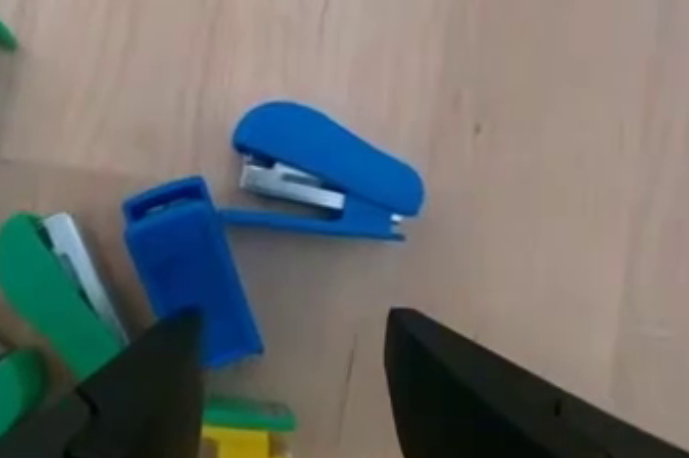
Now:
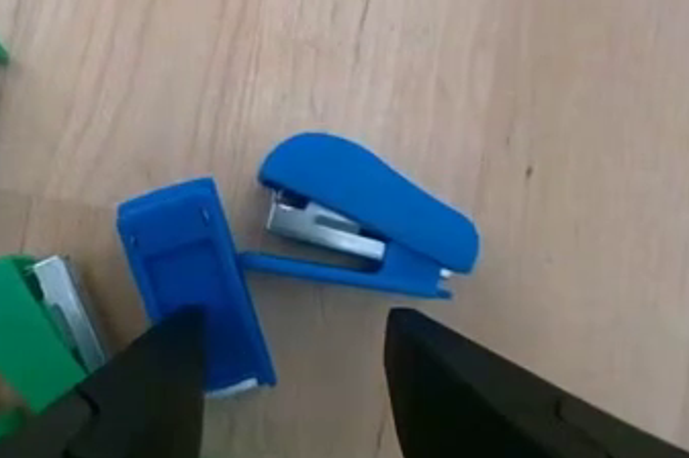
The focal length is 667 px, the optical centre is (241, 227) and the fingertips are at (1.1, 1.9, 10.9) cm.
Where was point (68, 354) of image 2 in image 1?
[77, 297]
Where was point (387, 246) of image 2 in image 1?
[346, 197]
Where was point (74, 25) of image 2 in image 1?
[73, 11]
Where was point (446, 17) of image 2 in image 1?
out of view
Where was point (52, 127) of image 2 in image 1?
[57, 100]
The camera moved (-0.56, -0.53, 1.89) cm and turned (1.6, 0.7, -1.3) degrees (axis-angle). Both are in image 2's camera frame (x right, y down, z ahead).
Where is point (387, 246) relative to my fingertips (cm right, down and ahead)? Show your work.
Same point in image 1: (346, 197)
Lens distortion: small
Without the rotation = (346, 197) rotated by (-1.6, -0.7, 1.3) degrees = (338, 218)
Disparity in x = 338 - 387 = -49 px
Pixels from centre = 338 - 241 = 97 px
Depth = (focal length * move right - pixels from centre * move ahead) / disparity = (667 * (-0.56) - 97 * 1.89) / (-49) = (-373.52 - 183.33) / (-49) = -556.85 / (-49) = 11.4 cm
Right of the camera = (x - centre x) * depth / focal length = (387 - 241) * 11.4 / 667 = 2.5 cm
Down from the camera = (y - centre y) * depth / focal length = (246 - 227) * 11.4 / 667 = 0.3 cm
From the fingertips = (right, down, depth) - fingertips = (2.5, 0.3, 11.4) - (1.1, 1.9, 10.9) = (1.4, -1.6, 0.5) cm
Would closing now pinch that exact spot? maybe
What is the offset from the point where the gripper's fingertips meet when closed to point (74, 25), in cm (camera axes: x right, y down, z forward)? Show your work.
Same point in image 1: (73, 11)
Lens distortion: small
Without the rotation = (73, 11) rotated by (-1.6, -0.7, 1.3) degrees = (71, 27)
Disparity in x = 71 - 74 = -3 px, too small to triangulate
Estimated depth: about 12.8 cm
Right of the camera = (x - centre x) * depth / focal length = (74 - 241) * 12.8 / 667 = -3.2 cm
Down from the camera = (y - centre y) * depth / focal length = (25 - 227) * 12.8 / 667 = -3.9 cm
From the fingertips = (right, down, depth) - fingertips = (-3.2, -3.9, 12.8) - (1.1, 1.9, 10.9) = (-4.3, -5.8, 1.9) cm
Would closing now pinch that exact spot? no
